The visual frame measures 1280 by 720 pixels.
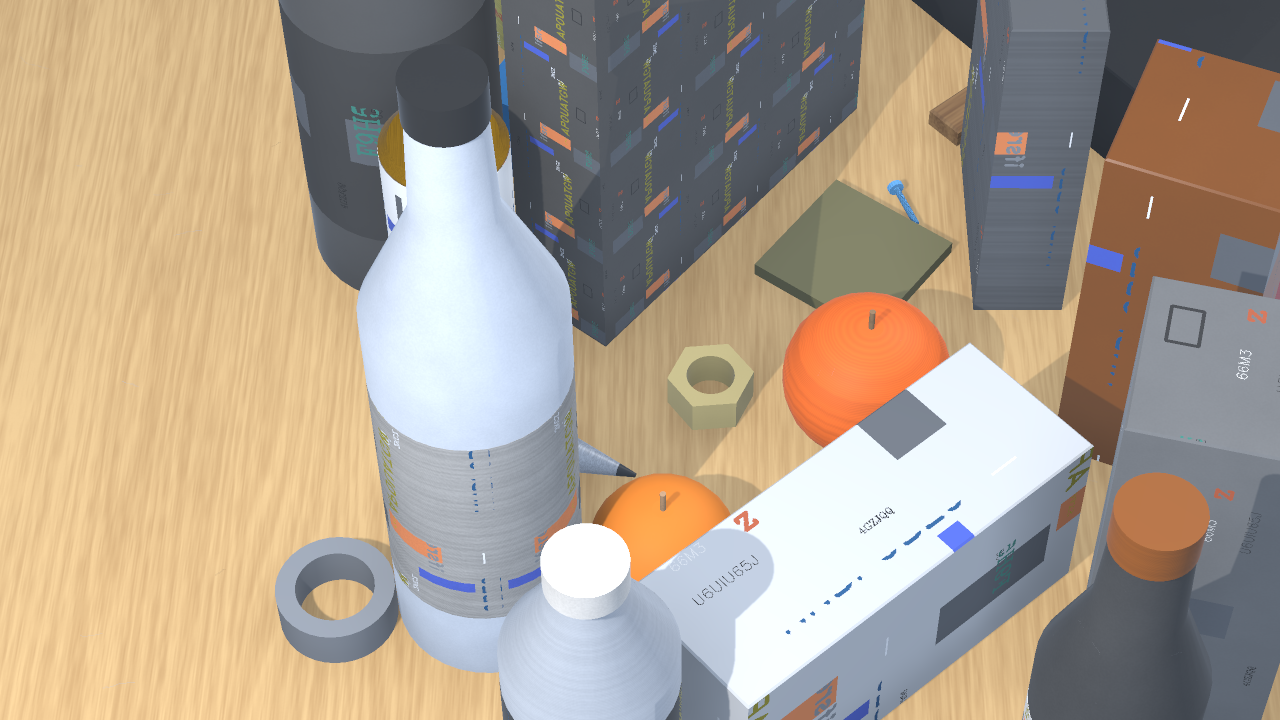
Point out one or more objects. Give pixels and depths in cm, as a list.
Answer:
- nut (713,369): 117.6 cm
- bottle (466,374): 94.4 cm

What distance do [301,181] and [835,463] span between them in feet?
1.098

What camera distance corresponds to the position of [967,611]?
3.503 ft

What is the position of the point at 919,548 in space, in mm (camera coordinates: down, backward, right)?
(70, -1020, 104)

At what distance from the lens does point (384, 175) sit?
3.575 ft

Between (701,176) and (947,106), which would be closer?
(701,176)

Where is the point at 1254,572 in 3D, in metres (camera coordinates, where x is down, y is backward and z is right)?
(0.075, -0.973, 0.218)

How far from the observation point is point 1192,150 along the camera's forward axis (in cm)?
101.8

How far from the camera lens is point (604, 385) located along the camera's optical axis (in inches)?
46.51

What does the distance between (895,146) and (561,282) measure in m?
0.340

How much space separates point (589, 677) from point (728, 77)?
1.069 feet

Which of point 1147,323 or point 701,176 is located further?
point 701,176

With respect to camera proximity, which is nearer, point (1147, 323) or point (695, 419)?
point (1147, 323)

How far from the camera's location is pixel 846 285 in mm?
1206

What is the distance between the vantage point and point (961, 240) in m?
1.230

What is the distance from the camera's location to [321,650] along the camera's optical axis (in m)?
1.090

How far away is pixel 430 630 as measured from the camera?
1.081 metres

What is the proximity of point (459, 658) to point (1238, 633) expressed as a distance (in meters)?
0.303
